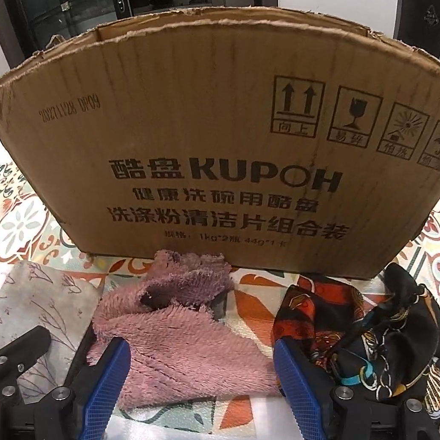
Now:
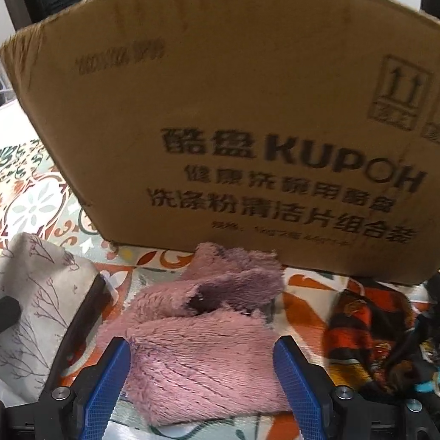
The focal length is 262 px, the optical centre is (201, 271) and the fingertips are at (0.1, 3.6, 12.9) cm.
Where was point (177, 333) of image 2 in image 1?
[135, 327]
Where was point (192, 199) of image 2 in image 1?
[144, 214]
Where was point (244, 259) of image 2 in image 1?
[196, 263]
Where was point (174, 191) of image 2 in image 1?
[128, 208]
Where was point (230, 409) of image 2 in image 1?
[184, 392]
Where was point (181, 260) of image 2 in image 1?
[146, 266]
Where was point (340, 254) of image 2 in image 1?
[284, 253]
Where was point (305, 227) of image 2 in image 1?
[242, 231]
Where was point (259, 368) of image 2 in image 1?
[207, 356]
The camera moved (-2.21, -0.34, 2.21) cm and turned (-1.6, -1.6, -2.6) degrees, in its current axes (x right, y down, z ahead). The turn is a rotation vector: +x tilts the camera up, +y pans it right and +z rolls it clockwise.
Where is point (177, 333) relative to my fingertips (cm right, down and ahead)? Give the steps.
Same point in image 1: (135, 327)
Lens distortion: too large to triangulate
Depth ~ 11.5 cm
Right of the camera = (x - centre x) * depth / focal length = (177 - 201) * 11.5 / 262 = -1.1 cm
Down from the camera = (y - centre y) * depth / focal length = (333 - 271) * 11.5 / 262 = 2.7 cm
Offset = (right, down, depth) - fingertips = (-1.1, 2.7, 11.5) - (0.1, 3.6, 12.9) = (-1.2, -0.9, -1.4) cm
If I closed now, would that point be between the fingertips? maybe
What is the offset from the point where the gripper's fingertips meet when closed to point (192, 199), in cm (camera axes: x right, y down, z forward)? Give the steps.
Same point in image 1: (144, 214)
Lens distortion: small
Corrected for the turn = (144, 214) rotated by (1.6, 1.6, 2.6) degrees = (154, 204)
Disparity in x = 154 - 192 = -38 px
Pixels from centre = 154 - 201 = -47 px
Depth = (focal length * move right - pixels from centre * move ahead) / disparity = (262 * (-2.21) - (-47) * 2.21) / (-38) = (-579.02 - (-103.87)) / (-38) = -475.15 / (-38) = 12.5 cm
Right of the camera = (x - centre x) * depth / focal length = (192 - 201) * 12.5 / 262 = -0.4 cm
Down from the camera = (y - centre y) * depth / focal length = (199 - 271) * 12.5 / 262 = -3.4 cm
Offset = (right, down, depth) - fingertips = (-0.4, -3.4, 12.5) - (0.1, 3.6, 12.9) = (-0.5, -7.0, -0.4) cm
If I closed now, would that point be between the fingertips? no
